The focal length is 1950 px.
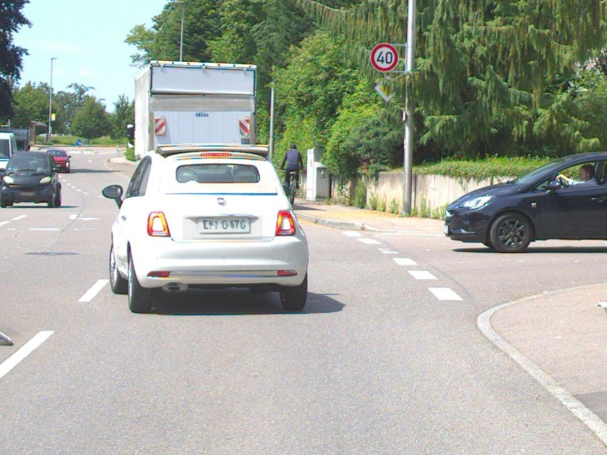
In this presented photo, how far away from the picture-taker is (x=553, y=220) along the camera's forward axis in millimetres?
28298

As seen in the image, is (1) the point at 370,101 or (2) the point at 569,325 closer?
(2) the point at 569,325

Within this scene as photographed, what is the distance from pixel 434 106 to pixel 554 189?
1404 cm

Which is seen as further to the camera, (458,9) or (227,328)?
(458,9)

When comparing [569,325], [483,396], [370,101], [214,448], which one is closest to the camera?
[214,448]

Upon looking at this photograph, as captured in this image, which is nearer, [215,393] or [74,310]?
[215,393]

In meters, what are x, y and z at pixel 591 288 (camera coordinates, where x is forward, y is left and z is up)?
(20.82, -3.09, -0.65)

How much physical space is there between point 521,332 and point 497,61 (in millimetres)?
26910

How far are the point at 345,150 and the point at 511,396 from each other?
39218 millimetres

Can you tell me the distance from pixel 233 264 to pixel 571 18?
83.0 ft

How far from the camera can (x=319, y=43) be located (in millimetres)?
56604

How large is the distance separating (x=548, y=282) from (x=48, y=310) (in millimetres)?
6431

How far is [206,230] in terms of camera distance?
17056mm

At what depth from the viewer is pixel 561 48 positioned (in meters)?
41.2

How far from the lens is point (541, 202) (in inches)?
1113

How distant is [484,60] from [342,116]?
1252cm

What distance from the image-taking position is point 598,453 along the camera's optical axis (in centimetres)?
976

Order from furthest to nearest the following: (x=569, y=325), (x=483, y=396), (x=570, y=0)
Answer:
1. (x=570, y=0)
2. (x=569, y=325)
3. (x=483, y=396)

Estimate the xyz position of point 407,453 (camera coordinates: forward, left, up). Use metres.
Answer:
(9.74, -0.52, -1.12)

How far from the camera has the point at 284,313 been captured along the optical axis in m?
17.7

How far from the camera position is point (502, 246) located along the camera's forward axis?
98.6 feet

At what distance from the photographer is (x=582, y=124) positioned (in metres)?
41.1

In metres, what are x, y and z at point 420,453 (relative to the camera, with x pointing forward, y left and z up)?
(9.70, -0.58, -1.11)
